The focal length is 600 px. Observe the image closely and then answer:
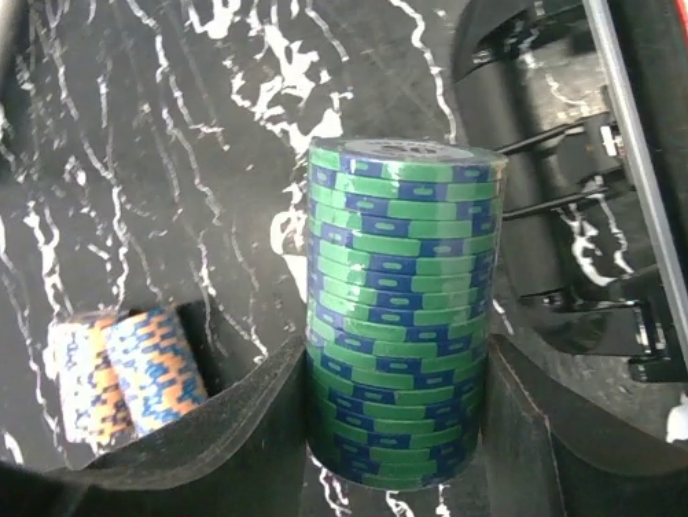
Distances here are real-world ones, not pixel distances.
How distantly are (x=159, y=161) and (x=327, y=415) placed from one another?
24.6 centimetres

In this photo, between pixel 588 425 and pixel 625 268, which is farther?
pixel 625 268

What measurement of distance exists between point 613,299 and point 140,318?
23.1 cm

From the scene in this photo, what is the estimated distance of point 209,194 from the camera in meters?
0.32

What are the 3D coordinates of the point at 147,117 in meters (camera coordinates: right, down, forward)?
(-0.106, -0.076, 0.337)

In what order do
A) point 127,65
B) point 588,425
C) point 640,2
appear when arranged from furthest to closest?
point 127,65 → point 640,2 → point 588,425

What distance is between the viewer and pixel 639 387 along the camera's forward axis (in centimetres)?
22.2

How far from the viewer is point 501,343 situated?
132 millimetres

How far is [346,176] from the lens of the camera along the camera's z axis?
114mm

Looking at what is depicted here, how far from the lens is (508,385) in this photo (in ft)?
0.35

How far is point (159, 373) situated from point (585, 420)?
0.26 m

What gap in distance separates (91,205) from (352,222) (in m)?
0.30

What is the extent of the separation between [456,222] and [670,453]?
56 mm

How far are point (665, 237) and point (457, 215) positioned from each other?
9.0 centimetres

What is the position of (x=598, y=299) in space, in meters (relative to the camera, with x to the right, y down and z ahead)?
(0.097, 0.015, 0.217)

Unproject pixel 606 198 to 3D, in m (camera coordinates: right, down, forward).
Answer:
(0.099, -0.023, 0.217)

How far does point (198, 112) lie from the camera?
12.54 inches

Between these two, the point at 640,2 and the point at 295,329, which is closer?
the point at 640,2

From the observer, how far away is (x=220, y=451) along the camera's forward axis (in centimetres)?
8.0

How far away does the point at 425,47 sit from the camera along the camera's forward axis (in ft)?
0.82

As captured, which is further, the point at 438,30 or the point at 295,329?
the point at 295,329

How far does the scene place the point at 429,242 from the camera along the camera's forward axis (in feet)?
0.37

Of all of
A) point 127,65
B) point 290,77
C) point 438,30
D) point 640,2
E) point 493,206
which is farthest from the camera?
point 127,65
